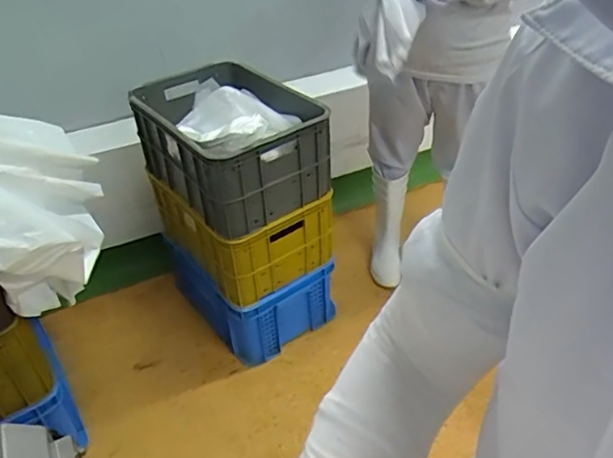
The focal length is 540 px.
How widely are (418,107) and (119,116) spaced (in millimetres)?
959

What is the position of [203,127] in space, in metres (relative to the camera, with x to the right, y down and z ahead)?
(-0.249, -0.246, 1.297)

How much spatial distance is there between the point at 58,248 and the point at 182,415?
26.84 inches

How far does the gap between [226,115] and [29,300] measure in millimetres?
614

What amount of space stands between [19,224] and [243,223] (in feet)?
1.605

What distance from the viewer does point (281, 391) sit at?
153.7cm

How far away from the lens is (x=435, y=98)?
151.7cm

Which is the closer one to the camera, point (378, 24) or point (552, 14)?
point (552, 14)

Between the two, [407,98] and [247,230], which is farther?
[407,98]

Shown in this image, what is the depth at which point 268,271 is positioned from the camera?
145.5cm

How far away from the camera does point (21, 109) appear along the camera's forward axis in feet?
4.941

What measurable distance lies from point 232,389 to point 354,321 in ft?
1.778

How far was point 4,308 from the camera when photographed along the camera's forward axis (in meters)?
1.151

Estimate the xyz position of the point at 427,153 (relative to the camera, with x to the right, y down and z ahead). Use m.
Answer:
(0.451, -0.281, 1.999)

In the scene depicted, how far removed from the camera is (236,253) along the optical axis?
1.357 meters

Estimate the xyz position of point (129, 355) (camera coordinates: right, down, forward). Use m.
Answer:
(-0.551, 0.393, 1.687)

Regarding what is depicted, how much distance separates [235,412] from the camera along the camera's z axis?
1.503 meters

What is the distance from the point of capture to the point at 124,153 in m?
1.491

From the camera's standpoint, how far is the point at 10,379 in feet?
4.022

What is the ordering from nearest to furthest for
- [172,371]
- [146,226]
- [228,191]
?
[228,191] → [172,371] → [146,226]

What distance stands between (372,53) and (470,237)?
3.278 ft

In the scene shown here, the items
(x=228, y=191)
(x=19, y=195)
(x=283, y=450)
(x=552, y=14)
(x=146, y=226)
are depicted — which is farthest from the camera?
(x=146, y=226)

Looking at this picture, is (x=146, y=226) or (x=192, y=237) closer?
(x=192, y=237)
